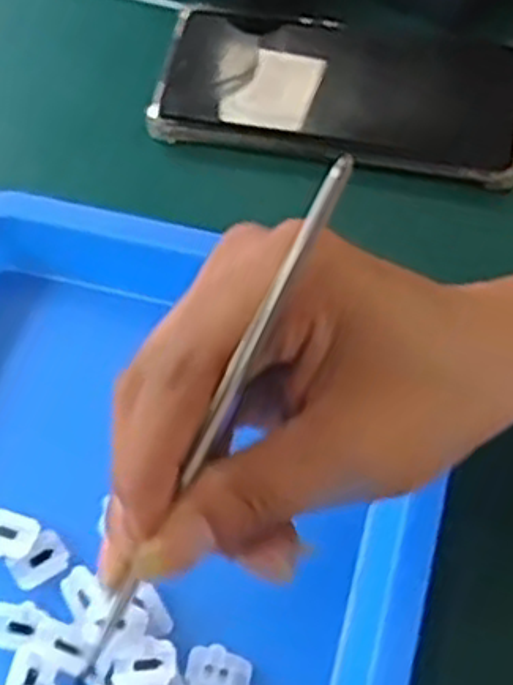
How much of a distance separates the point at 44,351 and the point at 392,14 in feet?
0.782

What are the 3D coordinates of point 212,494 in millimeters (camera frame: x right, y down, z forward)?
(-10, 34, 213)

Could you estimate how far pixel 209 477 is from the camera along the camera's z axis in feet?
0.706

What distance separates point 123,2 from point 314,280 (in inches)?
13.30

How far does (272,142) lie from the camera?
44.4 cm

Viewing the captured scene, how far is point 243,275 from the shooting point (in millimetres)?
221

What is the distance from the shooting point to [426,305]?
245mm

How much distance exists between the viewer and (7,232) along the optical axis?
39.3cm

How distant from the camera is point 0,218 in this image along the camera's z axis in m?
0.389

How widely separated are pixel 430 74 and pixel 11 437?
25.5 centimetres

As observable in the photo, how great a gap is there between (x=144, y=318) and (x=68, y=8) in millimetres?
206

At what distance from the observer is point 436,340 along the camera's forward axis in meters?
0.241

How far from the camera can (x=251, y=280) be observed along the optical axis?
0.216 m

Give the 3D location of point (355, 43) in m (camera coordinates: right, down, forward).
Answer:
(0.045, -0.140, 0.468)

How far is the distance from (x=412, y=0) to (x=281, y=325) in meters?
0.335

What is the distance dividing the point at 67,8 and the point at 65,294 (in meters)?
0.191

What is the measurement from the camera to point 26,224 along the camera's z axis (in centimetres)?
39.2

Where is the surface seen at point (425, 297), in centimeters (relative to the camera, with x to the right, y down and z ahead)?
(4.1, -1.1, 24.5)
